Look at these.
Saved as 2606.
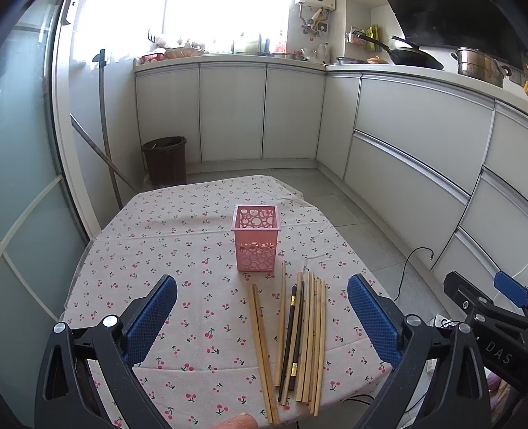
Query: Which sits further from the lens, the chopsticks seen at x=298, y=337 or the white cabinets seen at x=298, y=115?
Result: the white cabinets
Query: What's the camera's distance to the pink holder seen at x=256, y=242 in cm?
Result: ~34.1 centimeters
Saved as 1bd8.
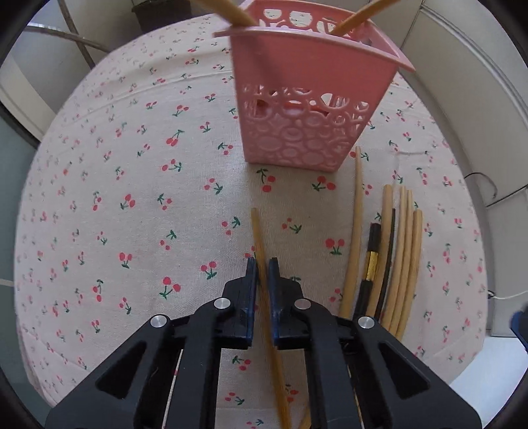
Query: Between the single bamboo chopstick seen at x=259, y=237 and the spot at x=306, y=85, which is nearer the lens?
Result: the spot at x=306, y=85
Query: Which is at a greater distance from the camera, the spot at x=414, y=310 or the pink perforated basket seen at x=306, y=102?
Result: the spot at x=414, y=310
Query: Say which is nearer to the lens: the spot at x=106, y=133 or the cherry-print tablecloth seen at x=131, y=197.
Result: the cherry-print tablecloth seen at x=131, y=197
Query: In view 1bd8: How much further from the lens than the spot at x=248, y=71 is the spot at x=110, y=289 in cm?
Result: ~4.7 centimeters
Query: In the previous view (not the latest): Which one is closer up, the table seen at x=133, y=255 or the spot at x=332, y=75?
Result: the table seen at x=133, y=255
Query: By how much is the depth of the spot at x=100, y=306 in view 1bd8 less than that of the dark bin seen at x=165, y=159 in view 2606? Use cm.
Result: 86.6 centimeters
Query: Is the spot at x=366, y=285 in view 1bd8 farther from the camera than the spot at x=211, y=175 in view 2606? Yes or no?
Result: no
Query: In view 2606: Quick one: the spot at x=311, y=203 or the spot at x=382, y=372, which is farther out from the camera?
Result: the spot at x=311, y=203
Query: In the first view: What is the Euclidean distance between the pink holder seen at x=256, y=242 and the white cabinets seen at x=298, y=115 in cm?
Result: ~119.7 centimeters
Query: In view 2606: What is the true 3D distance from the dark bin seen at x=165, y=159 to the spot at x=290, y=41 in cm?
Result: ~148.9 centimeters
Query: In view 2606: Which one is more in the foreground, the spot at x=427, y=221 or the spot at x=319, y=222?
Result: the spot at x=319, y=222
